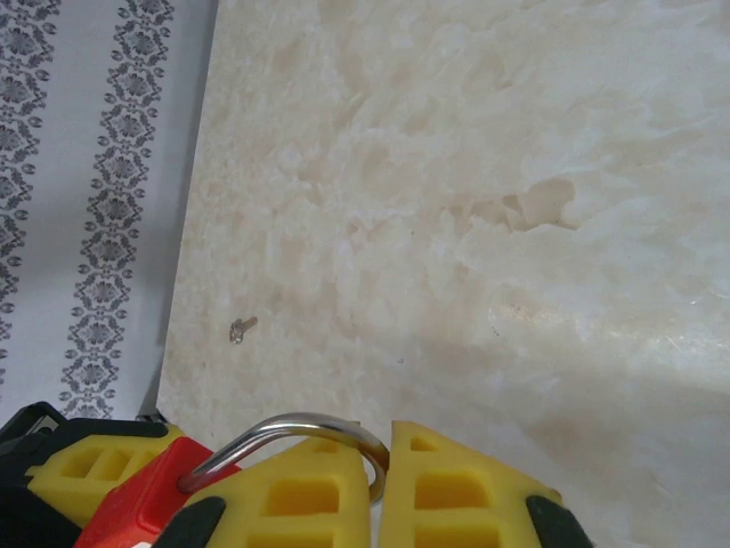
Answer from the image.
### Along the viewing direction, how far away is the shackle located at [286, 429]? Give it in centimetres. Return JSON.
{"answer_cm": 8.0}

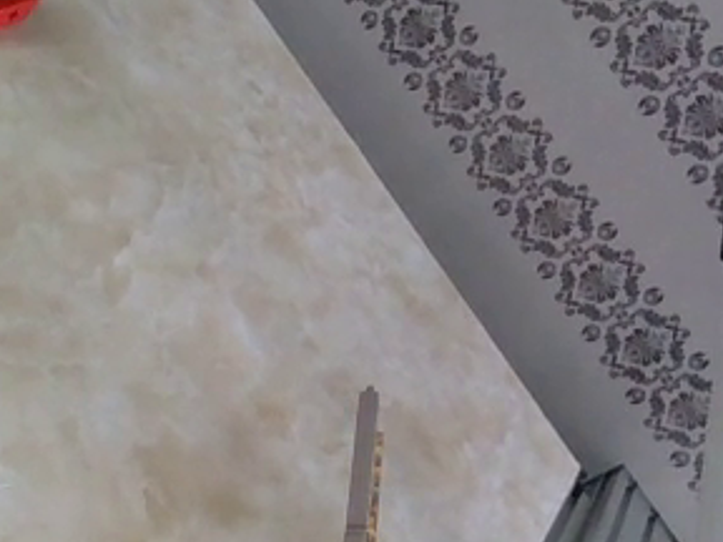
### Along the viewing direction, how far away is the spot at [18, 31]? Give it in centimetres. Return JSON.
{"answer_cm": 51.4}

